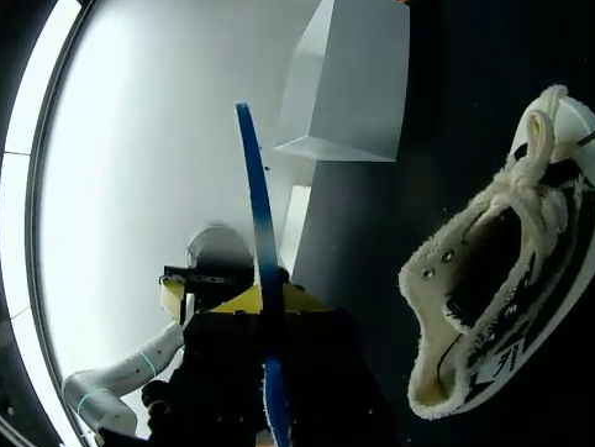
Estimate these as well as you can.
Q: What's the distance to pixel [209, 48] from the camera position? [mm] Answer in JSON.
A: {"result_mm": 1325}
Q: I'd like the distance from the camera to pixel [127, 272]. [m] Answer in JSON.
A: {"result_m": 1.468}
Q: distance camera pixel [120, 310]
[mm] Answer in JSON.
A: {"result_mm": 1493}
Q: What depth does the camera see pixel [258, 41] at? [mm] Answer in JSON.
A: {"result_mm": 1380}
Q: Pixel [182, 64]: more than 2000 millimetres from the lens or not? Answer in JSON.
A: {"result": false}
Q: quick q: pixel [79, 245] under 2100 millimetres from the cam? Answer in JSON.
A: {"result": true}
